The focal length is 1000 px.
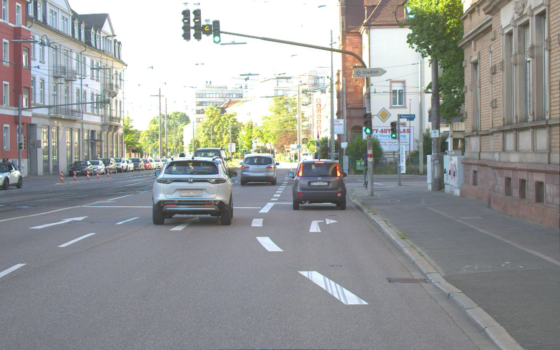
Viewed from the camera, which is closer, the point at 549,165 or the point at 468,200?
the point at 549,165

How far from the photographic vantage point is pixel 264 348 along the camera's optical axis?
7.89 m

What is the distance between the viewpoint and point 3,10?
77113 mm

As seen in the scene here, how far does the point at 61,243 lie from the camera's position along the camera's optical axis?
17.0 meters

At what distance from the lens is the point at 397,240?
60.6ft

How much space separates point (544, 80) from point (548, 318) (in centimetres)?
1256

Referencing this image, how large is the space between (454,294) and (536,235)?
6.96m

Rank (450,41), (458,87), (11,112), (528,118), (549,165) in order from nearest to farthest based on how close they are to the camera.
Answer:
(549,165) < (528,118) < (450,41) < (458,87) < (11,112)

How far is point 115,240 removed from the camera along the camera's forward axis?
17.8 metres

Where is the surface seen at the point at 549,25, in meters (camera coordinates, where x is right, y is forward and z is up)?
(5.61, 20.62, 2.99)

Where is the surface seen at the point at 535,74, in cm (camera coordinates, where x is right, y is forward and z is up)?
(577, 2238, 215)

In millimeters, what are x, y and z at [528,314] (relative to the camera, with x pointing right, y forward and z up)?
(2308, 9215, -1311)

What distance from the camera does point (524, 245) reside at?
1584cm

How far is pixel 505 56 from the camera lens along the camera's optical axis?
2508cm

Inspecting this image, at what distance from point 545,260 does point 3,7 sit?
6964 centimetres

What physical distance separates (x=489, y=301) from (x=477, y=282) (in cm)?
162

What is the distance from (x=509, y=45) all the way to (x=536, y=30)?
2.06m

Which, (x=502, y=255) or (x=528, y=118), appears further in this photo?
(x=528, y=118)

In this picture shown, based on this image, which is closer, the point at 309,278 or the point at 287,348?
the point at 287,348

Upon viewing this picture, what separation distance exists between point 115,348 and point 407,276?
567cm

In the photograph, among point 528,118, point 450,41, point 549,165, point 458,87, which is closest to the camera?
point 549,165

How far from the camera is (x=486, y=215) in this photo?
22939mm

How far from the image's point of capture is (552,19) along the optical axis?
812 inches
